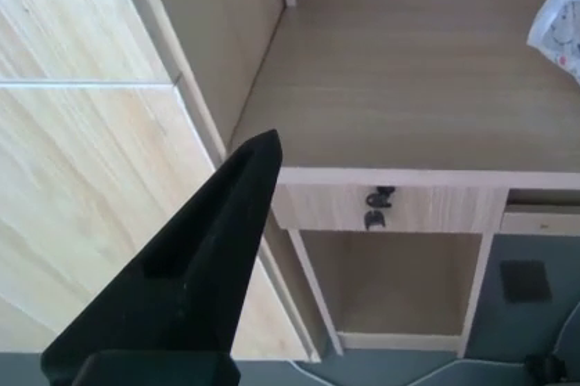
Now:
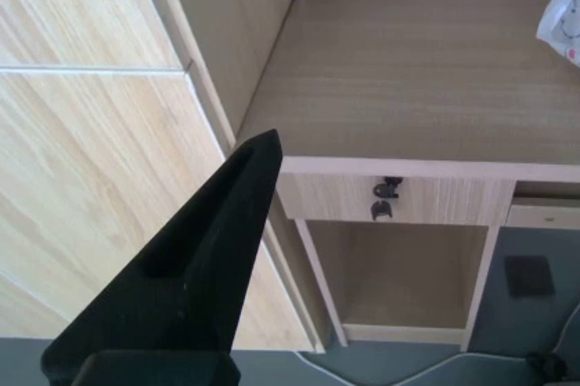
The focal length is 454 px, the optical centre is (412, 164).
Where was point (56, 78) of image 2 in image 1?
[42, 92]
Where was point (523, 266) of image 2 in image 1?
[519, 272]
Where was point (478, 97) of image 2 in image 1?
[470, 105]
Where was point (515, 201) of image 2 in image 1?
[509, 208]
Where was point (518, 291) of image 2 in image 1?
[514, 296]
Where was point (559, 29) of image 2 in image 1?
[550, 36]
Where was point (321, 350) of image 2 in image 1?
[317, 359]
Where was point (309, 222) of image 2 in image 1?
[302, 232]
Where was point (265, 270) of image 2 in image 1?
[259, 280]
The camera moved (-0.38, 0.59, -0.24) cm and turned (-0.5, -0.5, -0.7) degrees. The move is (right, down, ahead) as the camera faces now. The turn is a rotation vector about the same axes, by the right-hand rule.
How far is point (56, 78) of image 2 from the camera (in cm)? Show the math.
Same point in image 1: (42, 92)
Lens distortion: too large to triangulate
Depth ≈ 39.5 cm
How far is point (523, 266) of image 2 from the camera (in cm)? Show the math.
Same point in image 1: (519, 272)
Lens distortion: small
With the camera's turn undone = (519, 272) rotated by (0.5, 0.5, 0.7) degrees = (522, 269)
Shift in y = 269 − 266 = 3 px, too small to triangulate
Depth ≈ 111.5 cm
